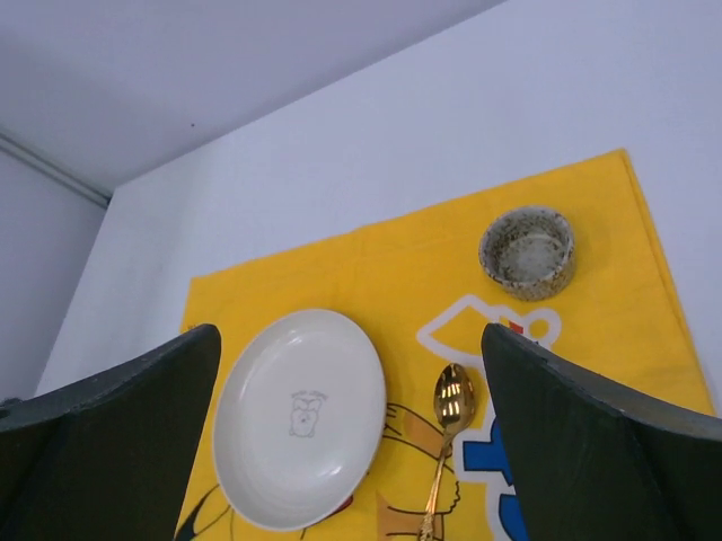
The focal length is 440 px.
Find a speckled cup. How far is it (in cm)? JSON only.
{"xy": [527, 245], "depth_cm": 38.0}
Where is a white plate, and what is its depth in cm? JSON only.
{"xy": [301, 405], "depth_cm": 43.1}
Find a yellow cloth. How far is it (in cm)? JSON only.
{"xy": [404, 275], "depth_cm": 43.8}
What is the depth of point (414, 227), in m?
0.459
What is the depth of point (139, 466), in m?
0.095
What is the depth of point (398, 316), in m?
0.421
